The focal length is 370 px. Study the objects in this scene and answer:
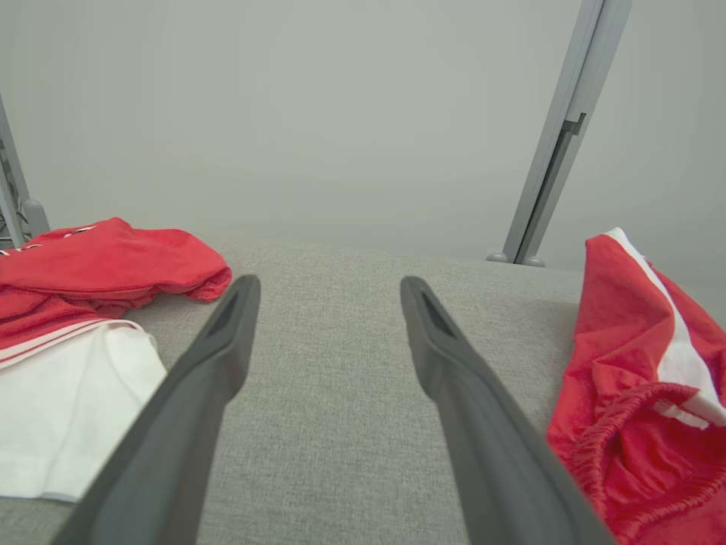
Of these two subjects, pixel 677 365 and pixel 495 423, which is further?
pixel 677 365

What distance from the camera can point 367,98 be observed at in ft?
1.935

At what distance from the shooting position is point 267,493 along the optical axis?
17.5cm

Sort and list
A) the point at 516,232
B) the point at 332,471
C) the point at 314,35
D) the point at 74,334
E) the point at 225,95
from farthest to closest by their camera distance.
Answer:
the point at 516,232 > the point at 225,95 > the point at 314,35 > the point at 74,334 > the point at 332,471

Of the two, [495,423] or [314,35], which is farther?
[314,35]

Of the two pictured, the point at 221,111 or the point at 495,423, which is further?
the point at 221,111

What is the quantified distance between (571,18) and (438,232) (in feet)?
1.237

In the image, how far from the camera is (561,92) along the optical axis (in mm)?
576

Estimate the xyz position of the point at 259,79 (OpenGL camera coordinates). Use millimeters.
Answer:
(-169, 314, -582)

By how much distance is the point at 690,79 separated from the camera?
55.3 centimetres

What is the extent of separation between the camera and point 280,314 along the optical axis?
0.289 meters

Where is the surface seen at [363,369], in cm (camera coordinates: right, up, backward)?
(0.0, -6.5, -24.7)

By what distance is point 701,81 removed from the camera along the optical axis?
553 millimetres

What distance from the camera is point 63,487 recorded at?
15.4cm

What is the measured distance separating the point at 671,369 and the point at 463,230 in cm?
49.9

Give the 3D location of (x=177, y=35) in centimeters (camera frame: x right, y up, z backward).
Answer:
(-29.6, 37.8, -55.3)

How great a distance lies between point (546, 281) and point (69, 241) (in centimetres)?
42.9

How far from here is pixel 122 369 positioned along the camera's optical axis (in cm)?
20.1

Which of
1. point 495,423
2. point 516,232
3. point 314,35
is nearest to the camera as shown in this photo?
point 495,423

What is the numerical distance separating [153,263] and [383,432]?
7.93 inches

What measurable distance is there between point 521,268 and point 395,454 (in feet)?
0.943

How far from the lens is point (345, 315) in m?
0.295

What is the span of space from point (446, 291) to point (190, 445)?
305mm
